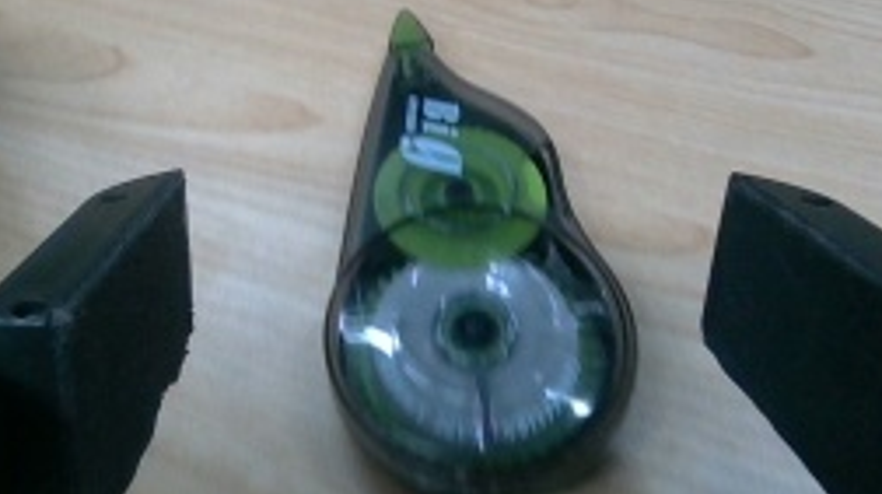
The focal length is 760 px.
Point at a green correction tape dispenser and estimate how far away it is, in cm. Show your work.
Pixel: (481, 338)
Endpoints: (343, 238), (624, 296)
Size in the image = sqrt((624 - 343)**2 + (296 - 238)**2) = 287 px
Physical size ~ 4.9 cm
Distance from the camera = focal length * physical size / size in the image = 760 * 4.9 / 287 = 13.0 cm
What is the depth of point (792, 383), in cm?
8.3
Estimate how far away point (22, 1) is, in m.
0.197
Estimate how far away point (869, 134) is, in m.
0.155
